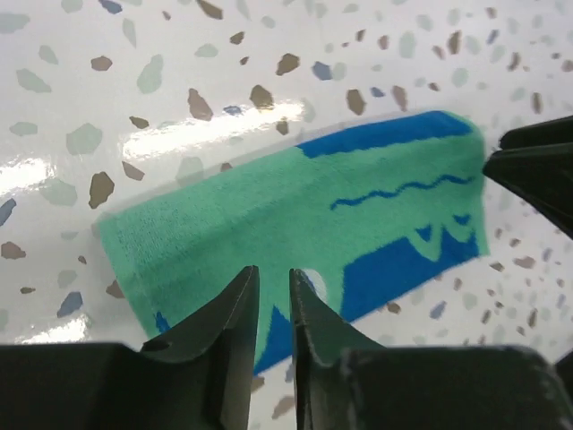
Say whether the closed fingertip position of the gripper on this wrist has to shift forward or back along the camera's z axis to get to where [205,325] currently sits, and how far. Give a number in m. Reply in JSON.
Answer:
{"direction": "back", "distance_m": 0.063}

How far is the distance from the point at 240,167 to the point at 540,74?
309 mm

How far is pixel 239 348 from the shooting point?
8.4cm

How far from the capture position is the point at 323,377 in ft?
0.14

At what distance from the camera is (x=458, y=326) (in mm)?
307

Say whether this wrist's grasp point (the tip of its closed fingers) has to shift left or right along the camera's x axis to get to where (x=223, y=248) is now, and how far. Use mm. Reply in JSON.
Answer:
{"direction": "left", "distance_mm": 31}

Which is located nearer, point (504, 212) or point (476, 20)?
point (476, 20)

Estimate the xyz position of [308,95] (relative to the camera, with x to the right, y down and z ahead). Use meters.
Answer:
(0.011, -0.083, 0.237)

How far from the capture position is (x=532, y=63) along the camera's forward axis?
12.68 inches

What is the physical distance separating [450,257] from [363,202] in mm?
96

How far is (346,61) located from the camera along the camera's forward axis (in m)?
0.25

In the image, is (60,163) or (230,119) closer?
(60,163)

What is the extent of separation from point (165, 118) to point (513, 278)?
0.33m

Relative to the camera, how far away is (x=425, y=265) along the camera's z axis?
0.27 meters

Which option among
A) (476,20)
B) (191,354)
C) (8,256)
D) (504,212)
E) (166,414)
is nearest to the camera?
(166,414)

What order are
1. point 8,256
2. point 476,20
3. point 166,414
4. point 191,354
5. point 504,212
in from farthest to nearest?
point 504,212 > point 476,20 > point 8,256 > point 191,354 > point 166,414

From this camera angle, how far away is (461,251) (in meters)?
0.28

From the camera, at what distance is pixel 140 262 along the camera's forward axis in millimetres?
184

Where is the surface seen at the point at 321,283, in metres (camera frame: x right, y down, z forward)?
(0.020, 0.044, 0.236)

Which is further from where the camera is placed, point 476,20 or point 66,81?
point 476,20

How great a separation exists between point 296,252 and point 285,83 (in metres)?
0.11

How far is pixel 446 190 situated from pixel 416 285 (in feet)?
0.25

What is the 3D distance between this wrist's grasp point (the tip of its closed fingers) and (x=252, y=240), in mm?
63

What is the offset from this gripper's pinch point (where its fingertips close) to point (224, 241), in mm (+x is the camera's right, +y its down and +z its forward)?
(-31, -11, 51)

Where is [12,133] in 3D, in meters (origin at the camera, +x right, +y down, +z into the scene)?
(-0.142, -0.043, 0.175)

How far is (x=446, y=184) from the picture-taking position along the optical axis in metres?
0.26

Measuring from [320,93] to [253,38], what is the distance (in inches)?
2.19
